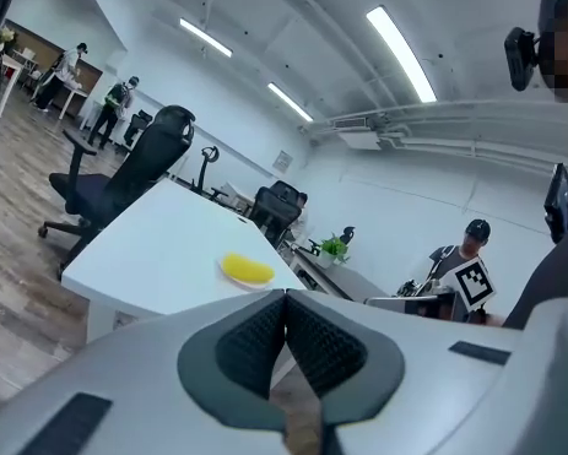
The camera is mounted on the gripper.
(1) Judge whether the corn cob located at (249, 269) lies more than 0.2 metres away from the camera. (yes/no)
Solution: Yes.
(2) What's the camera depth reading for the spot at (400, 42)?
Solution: 1.03 metres.
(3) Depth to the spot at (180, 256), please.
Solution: 0.40 metres.
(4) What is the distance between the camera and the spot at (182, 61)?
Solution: 2.94 metres.
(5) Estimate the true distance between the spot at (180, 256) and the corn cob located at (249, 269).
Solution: 0.16 metres.
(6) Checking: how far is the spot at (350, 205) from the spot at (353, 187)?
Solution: 0.43 metres.
